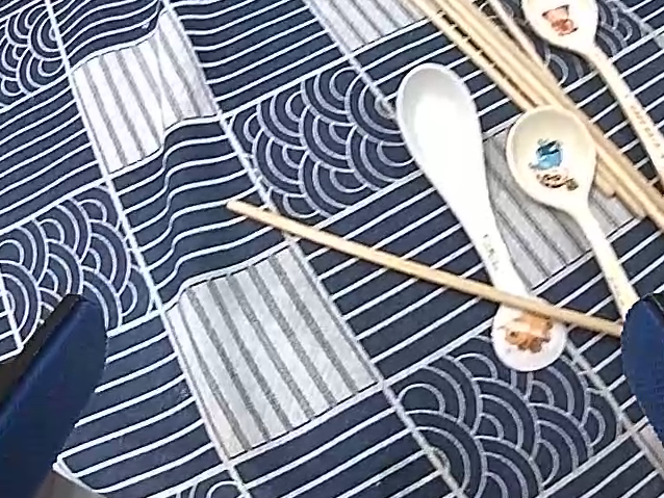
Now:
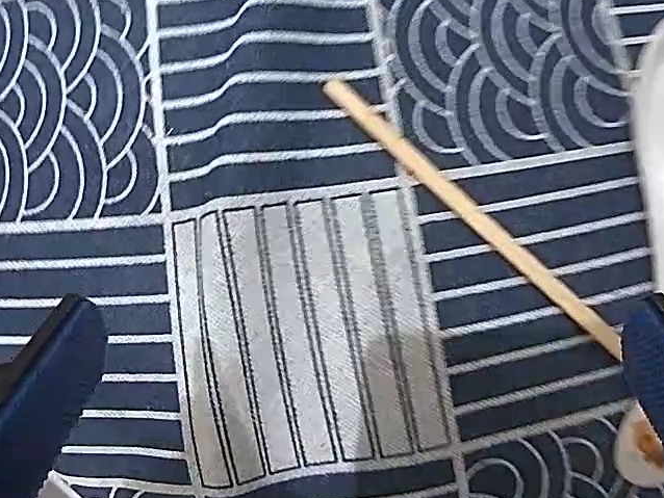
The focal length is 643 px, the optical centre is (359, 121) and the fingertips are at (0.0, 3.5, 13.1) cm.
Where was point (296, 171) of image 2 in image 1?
[226, 256]
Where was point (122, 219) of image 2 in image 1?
[135, 321]
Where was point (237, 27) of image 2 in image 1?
[167, 190]
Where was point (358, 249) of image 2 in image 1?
[277, 287]
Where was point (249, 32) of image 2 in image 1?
[174, 189]
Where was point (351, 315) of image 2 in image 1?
[286, 326]
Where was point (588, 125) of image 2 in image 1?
[391, 168]
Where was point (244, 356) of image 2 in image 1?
[230, 371]
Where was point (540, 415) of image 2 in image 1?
[433, 347]
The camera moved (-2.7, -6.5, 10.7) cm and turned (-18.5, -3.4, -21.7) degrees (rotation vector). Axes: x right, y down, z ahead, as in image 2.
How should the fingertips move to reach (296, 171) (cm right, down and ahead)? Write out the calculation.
In image 1: (226, 256)
Lens distortion: small
With the camera's turn undone = (226, 256) rotated by (18.5, 3.4, 21.7) degrees = (264, 0)
Shift in y = 0 - 171 = -171 px
Pixels from centre = 0 - 121 = -121 px
Depth = (focal length × move down - pixels from centre × move ahead) / shift = (643 × (-6.5) - (-121) × 10.7) / (-171) = (-4179.5 - (-1294.7)) / (-171) = -2884.8 / (-171) = 16.9 cm
Right of the camera = (x - centre x) × depth / focal length = (296 - 359) × 16.9 / 643 = -1.7 cm
Down from the camera = (y - centre y) × depth / focal length = (171 - 121) × 16.9 / 643 = 1.3 cm
From the fingertips = (right, down, depth) - fingertips = (-1.7, 1.3, 16.9) - (0.0, 3.5, 13.1) = (-1.7, -2.2, 3.8) cm
Would the fingertips close on that exact spot? no
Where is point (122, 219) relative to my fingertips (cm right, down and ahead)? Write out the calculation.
In image 1: (135, 321)
Lens distortion: significant, but it mostly cancels in the depth
With the camera's turn undone = (135, 321) rotated by (18.5, 3.4, 21.7) degrees = (164, 26)
Shift in y = 26 - 219 = -193 px
Pixels from centre = 26 - 121 = -95 px
Depth = (focal length × move down - pixels from centre × move ahead) / shift = (643 × (-6.5) - (-95) × 10.7) / (-193) = (-4179.5 - (-1016.5)) / (-193) = -3163 / (-193) = 16.4 cm
Right of the camera ≈ -6.4 cm
Down from the camera ≈ 2.7 cm
From the fingertips = (right, down, depth) - fingertips = (-6.4, 2.7, 16.4) - (0.0, 3.5, 13.1) = (-6.4, -0.8, 3.3) cm
Would the fingertips close on that exact spot? no
